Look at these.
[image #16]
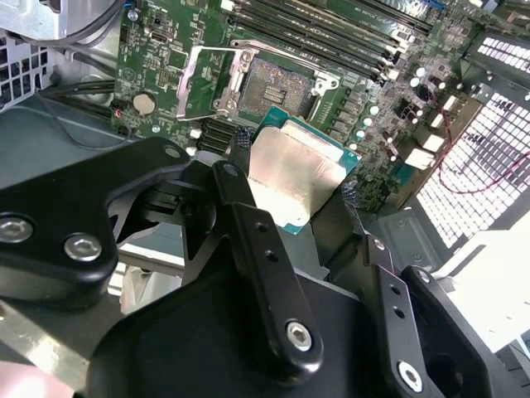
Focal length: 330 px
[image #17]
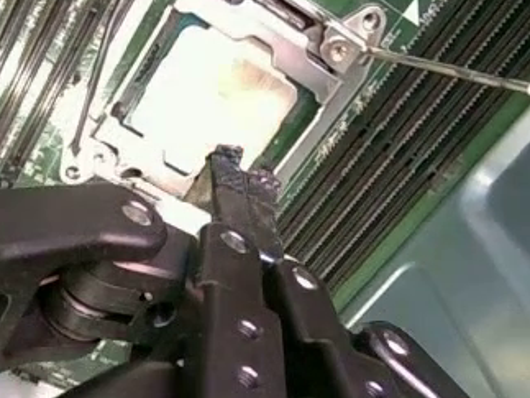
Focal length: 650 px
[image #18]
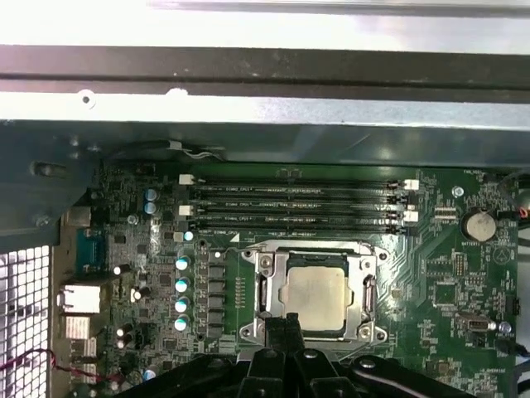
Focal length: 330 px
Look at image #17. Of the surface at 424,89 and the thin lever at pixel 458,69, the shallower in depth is the thin lever at pixel 458,69.
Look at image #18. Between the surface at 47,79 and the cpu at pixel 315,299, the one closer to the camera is the surface at 47,79.
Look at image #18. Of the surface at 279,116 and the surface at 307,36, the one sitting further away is the surface at 307,36.
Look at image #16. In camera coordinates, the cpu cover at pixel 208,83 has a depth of 30.2 cm.
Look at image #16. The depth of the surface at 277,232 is 8.9 cm.
